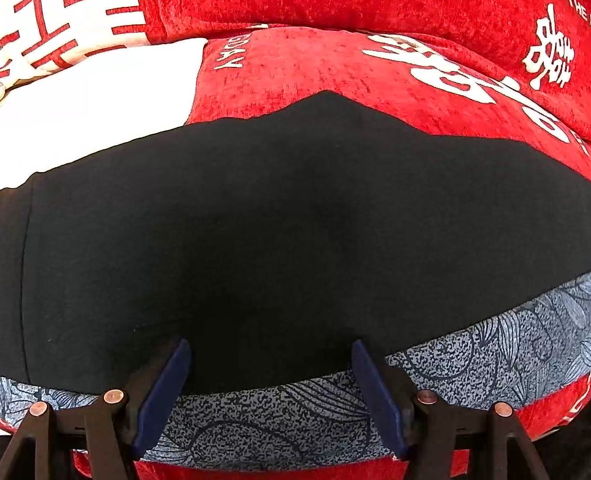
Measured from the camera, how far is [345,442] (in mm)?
97

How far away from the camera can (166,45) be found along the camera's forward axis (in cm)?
30.6

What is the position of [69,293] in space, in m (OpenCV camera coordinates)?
(-0.120, 0.025, 0.113)

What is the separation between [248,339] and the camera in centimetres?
11.0

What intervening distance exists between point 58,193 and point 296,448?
0.206 meters

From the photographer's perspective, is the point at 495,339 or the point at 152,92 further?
the point at 152,92

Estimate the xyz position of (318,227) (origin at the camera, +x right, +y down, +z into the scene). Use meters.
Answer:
(0.011, -0.006, 0.131)

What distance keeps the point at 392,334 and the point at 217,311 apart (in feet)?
0.251

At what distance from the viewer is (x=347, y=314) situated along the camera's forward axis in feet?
0.380

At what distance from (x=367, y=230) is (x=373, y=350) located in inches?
2.22

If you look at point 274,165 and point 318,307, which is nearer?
point 318,307

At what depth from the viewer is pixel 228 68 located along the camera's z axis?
0.841 feet

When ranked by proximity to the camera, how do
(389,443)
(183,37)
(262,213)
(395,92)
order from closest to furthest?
(389,443) < (262,213) < (395,92) < (183,37)

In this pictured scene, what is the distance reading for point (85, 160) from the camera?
148 millimetres

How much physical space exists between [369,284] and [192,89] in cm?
24.2

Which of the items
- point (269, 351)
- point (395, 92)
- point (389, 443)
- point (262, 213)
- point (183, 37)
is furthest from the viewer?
point (183, 37)

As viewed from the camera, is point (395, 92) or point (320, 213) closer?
point (320, 213)

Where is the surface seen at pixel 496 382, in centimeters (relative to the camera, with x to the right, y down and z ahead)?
(10.6, 6.9, 10.4)

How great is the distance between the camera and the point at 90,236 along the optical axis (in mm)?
126

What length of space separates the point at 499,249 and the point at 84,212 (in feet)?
0.791

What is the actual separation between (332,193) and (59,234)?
0.161 m

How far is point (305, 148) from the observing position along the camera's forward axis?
0.491 ft

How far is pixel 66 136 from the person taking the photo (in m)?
0.205
